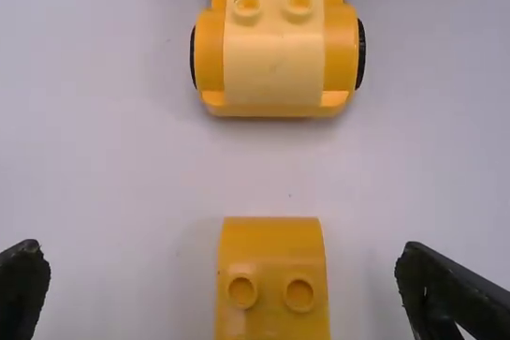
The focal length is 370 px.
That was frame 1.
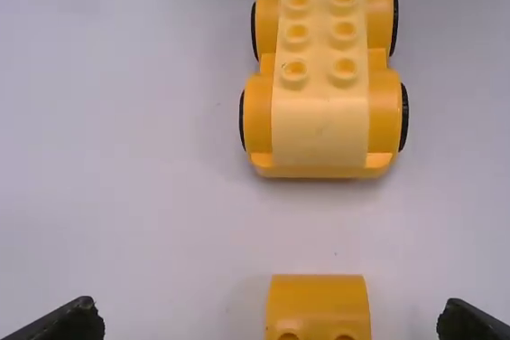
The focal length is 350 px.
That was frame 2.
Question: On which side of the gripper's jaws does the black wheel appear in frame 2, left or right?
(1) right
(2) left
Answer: 1

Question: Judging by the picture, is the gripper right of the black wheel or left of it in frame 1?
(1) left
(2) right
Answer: 1

